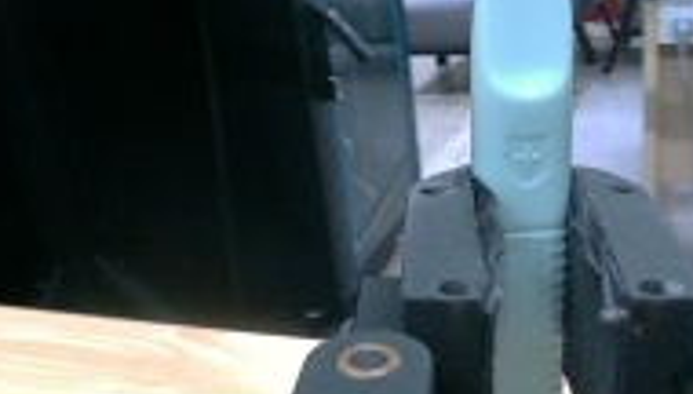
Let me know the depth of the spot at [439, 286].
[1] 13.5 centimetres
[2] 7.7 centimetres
[2] 7.7 centimetres
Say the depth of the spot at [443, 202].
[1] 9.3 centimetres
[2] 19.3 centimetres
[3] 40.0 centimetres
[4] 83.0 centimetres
[1] 9.3 centimetres
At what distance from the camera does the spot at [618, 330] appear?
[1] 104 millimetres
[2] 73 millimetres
[2] 73 millimetres
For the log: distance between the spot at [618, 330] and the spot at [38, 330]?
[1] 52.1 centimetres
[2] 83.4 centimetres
[1] 52.1 centimetres
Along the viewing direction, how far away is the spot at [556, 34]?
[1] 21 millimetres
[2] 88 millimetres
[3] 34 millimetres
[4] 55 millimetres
[2] 88 millimetres
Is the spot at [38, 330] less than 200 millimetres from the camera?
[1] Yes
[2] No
[2] No
